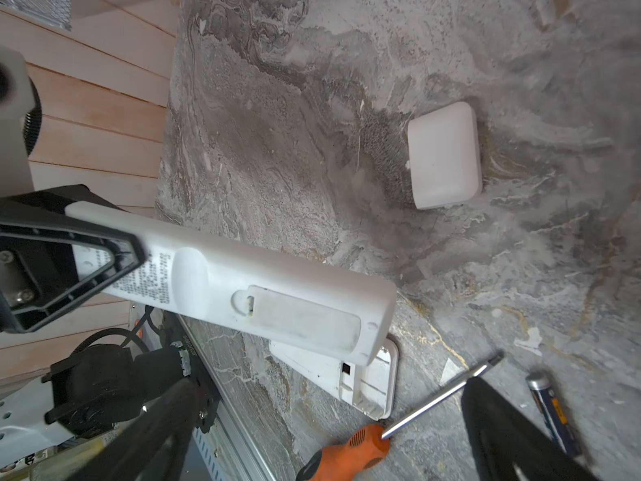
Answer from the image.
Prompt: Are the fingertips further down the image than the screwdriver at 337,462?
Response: No

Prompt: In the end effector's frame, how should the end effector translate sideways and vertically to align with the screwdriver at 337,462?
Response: 1.0 centimetres right; 14.2 centimetres down

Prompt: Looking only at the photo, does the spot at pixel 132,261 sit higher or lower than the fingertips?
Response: Higher

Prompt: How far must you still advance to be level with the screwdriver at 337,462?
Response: Around 4.9 centimetres

